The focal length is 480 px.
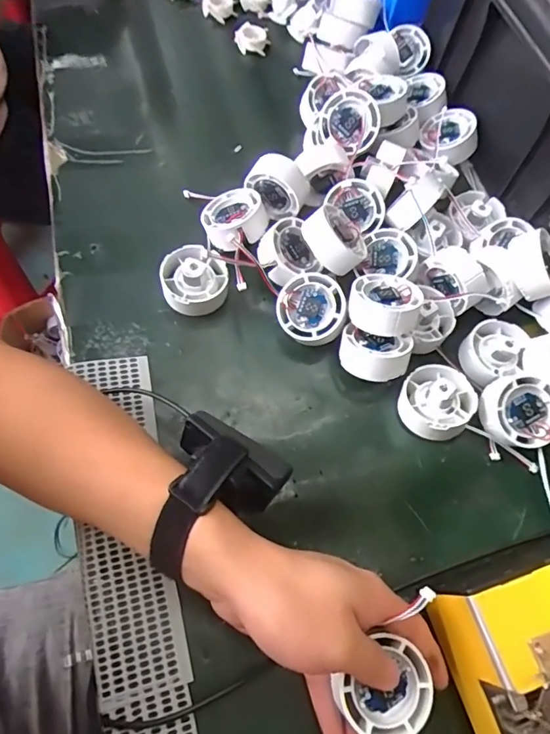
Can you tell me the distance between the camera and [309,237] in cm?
38.5

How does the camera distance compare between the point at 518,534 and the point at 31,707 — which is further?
the point at 31,707

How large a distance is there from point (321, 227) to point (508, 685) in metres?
0.316

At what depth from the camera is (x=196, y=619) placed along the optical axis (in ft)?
0.998

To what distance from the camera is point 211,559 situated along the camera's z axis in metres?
0.248

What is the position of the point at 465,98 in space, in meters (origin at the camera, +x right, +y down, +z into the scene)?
(0.195, -0.274, 0.488)

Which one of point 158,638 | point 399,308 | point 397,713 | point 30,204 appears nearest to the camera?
point 397,713

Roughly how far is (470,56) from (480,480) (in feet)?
1.308

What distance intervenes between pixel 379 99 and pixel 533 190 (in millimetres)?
165

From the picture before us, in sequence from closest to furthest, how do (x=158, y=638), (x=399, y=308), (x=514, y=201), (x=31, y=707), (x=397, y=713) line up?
(x=397, y=713)
(x=158, y=638)
(x=399, y=308)
(x=31, y=707)
(x=514, y=201)

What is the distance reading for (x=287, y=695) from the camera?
0.286 meters

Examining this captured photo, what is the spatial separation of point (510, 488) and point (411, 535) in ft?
0.288

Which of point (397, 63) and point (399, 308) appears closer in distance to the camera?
point (399, 308)

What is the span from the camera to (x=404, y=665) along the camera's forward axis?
0.276m

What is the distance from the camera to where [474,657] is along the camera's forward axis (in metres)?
0.271

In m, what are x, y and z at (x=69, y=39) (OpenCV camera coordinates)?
(-0.239, -0.382, 0.557)

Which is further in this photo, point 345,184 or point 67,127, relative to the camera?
point 67,127

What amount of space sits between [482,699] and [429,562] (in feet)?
0.282

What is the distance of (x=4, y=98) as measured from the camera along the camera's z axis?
2.377ft

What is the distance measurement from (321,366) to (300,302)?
55mm

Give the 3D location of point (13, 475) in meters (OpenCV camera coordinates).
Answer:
(-0.157, 0.065, 0.287)

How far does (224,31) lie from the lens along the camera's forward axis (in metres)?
0.577

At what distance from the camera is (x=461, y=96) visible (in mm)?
487
